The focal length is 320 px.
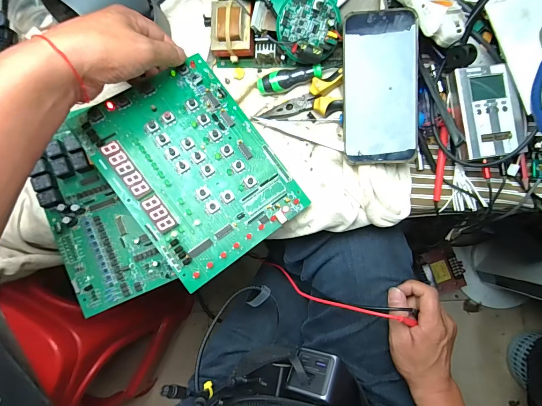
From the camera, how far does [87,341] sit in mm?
685

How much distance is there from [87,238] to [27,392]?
14.45 inches

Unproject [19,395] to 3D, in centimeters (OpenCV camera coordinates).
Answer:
(-40.0, 30.9, 55.1)

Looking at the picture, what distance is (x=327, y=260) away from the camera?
42.6 centimetres

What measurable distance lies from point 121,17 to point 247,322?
41.1cm

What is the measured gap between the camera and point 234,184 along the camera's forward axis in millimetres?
354

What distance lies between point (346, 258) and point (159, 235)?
0.225m

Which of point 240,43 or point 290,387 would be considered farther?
point 240,43

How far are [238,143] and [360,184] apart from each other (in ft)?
0.476

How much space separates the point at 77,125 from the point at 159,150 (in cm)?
8.1

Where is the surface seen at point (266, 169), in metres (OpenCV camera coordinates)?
(-0.004, -0.038, 0.361)

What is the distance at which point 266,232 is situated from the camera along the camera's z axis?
348 millimetres

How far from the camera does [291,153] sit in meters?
0.382

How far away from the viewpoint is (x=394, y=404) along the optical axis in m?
0.393

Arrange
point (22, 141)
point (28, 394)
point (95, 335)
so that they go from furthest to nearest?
point (95, 335) > point (28, 394) > point (22, 141)

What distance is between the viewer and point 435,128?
0.349 m

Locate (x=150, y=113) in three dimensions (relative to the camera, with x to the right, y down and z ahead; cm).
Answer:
(-12.8, -9.6, 35.5)

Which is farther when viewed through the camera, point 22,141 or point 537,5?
point 537,5

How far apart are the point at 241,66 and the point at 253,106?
0.055 m

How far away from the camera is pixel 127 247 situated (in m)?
0.379

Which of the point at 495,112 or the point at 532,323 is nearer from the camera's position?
the point at 495,112

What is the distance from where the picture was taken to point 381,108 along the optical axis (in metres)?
0.334

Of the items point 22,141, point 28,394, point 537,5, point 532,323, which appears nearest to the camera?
point 22,141
